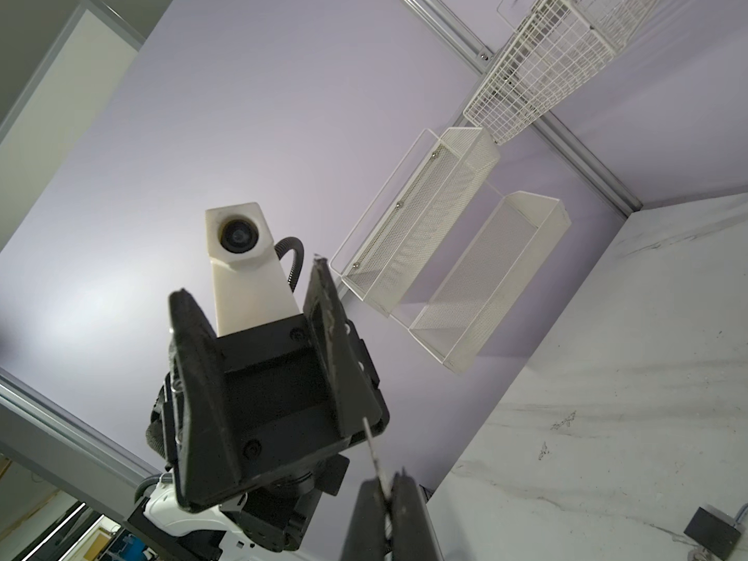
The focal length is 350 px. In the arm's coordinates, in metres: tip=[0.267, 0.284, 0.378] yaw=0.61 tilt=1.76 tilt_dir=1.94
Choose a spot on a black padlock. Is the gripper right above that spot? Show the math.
Black padlock: pixel (712, 533)
Spot straight below the gripper: below the picture
Error right in the picture ≈ 0.044 m
Error up in the picture ≈ 0.189 m
Picture right, in the arm's axes = (cos(yaw), sin(yaw)) = (cos(0.61), sin(0.61)) = (0.820, 0.573)
Picture up, in the arm's axes = (-sin(yaw), cos(yaw)) = (-0.573, 0.820)
Move = error right × picture right + error up × picture up = 0.044 × (0.820, 0.573) + 0.189 × (-0.573, 0.820) = (-0.072, 0.180) m
New position = tip + move = (0.267, 0.284) + (-0.072, 0.180) = (0.195, 0.464) m
Distance to move = √((-0.072)² + 0.180²) = 0.194 m
Lined up (within 0.02 m)? 0.194 ≥ 0.02, so no
